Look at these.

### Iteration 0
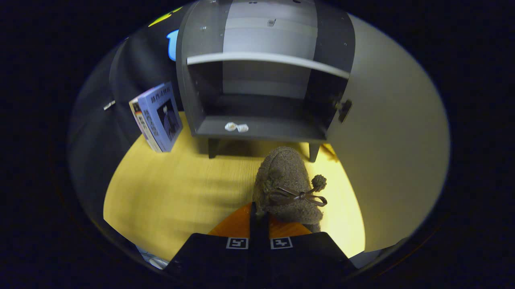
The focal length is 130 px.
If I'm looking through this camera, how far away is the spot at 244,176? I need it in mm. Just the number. 355
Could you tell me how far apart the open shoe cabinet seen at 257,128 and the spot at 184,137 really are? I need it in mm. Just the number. 332
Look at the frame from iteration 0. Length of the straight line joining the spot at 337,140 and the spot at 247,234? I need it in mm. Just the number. 280

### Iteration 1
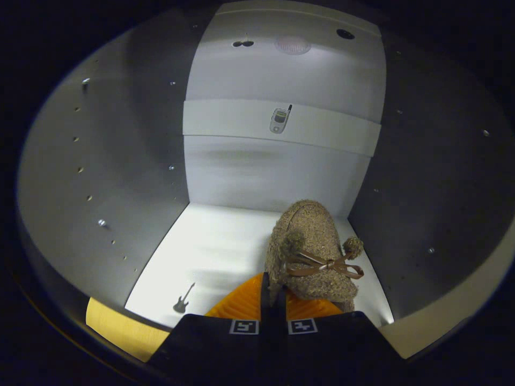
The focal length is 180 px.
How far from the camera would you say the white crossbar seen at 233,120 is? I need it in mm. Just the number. 267
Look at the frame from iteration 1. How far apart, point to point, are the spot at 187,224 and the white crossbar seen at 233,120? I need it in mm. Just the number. 219
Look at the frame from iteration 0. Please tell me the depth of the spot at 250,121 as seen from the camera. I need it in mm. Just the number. 344
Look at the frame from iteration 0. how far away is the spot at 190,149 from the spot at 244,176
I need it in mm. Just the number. 231
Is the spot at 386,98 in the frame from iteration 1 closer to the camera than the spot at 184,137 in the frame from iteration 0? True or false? True.
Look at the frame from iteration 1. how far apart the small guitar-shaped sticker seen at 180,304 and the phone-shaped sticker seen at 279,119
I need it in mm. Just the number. 329
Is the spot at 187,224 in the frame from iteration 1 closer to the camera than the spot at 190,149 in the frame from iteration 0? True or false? True.
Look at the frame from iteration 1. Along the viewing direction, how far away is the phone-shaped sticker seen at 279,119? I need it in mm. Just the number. 260
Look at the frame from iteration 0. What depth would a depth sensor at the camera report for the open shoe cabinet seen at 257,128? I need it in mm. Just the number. 320
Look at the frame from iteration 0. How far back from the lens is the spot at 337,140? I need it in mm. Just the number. 267
